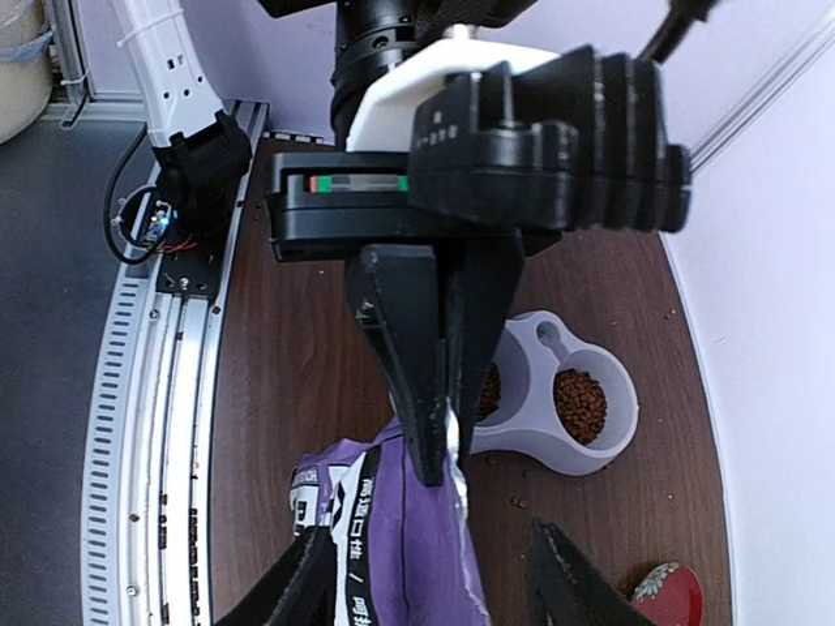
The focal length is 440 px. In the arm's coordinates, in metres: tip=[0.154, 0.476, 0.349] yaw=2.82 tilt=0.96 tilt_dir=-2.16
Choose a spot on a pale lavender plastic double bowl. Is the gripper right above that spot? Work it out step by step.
Pale lavender plastic double bowl: pixel (538, 346)
Where the gripper would land: (360, 540)
Gap right in the picture ≈ 0.231 m
Gap up in the picture ≈ 0.196 m
Picture right, in the arm's axes = (cos(yaw), sin(yaw)) = (cos(2.82), sin(2.82)) = (-0.949, 0.316)
Picture up, in the arm's axes = (-sin(yaw), cos(yaw)) = (-0.316, -0.949)
Move = gap right · picture right + gap up · picture up = 0.231 · (-0.949, 0.316) + 0.196 · (-0.316, -0.949) = (-0.281, -0.113) m
New position = tip + move = (0.154, 0.476) + (-0.281, -0.113) = (-0.127, 0.363) m
Distance to move = √((-0.281)² + (-0.113)²) = 0.303 m
Lined up (within 0.02 m)? 0.303 ≥ 0.02, so no
